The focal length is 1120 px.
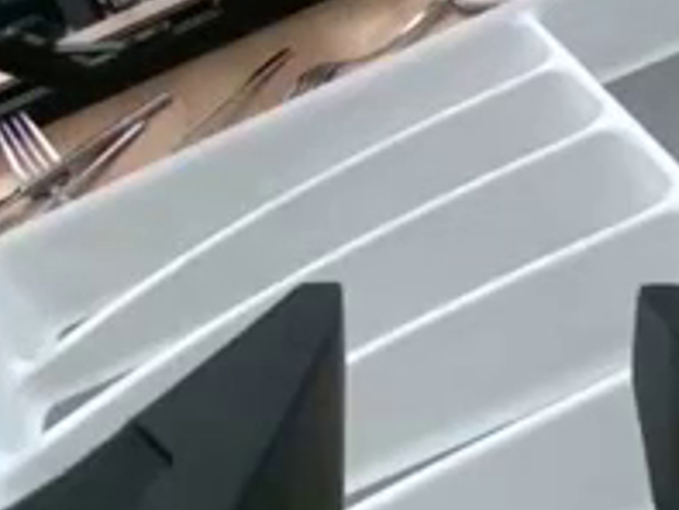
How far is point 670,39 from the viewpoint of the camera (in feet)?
1.567

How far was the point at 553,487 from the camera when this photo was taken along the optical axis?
0.927 ft

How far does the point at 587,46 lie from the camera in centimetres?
48.0

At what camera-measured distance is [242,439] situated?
0.241 ft

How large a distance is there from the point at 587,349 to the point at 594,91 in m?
0.102

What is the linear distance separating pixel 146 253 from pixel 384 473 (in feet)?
0.646

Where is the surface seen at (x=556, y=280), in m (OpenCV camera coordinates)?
(0.064, 0.007, 0.327)

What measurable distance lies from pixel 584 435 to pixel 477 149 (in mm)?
175

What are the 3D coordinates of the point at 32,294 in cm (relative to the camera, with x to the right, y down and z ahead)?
(-13.2, 1.6, 49.4)

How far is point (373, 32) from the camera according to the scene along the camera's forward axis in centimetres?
65.5

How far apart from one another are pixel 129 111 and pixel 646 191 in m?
0.425

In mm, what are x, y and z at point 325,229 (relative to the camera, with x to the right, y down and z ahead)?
(-5, -11, 438)

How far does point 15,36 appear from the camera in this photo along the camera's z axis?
2.414 feet

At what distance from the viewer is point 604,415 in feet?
0.908

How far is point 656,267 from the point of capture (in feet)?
1.063

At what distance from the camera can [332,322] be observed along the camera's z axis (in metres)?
0.096

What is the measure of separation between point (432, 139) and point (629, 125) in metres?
0.093

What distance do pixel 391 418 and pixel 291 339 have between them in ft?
0.808
